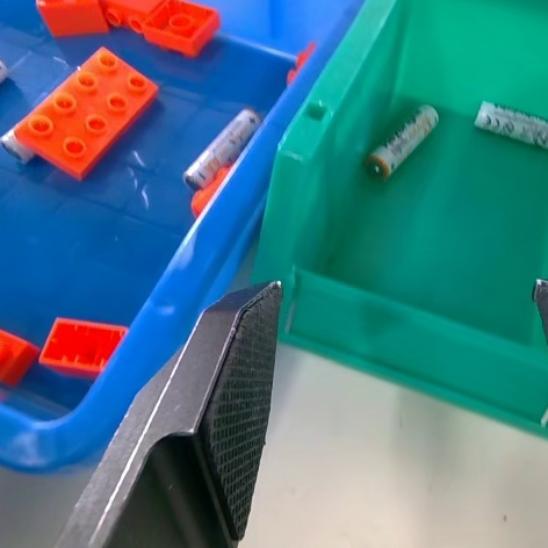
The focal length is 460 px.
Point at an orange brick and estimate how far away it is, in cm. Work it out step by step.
Pixel: (93, 107)
Edges: (59, 87), (116, 138)
Apparent size = √((116 - 59)² + (138 - 87)²) = 76 px
Physical size ≈ 3.9 cm
Depth = focal length · physical size / apparent size = 460 · 3.9 / 76 = 23.6 cm
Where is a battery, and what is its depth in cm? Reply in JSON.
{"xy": [224, 150], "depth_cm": 22.3}
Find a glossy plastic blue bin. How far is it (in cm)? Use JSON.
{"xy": [70, 249], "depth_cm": 20.3}
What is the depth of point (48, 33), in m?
0.269
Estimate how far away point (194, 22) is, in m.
0.266
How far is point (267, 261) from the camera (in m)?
0.160
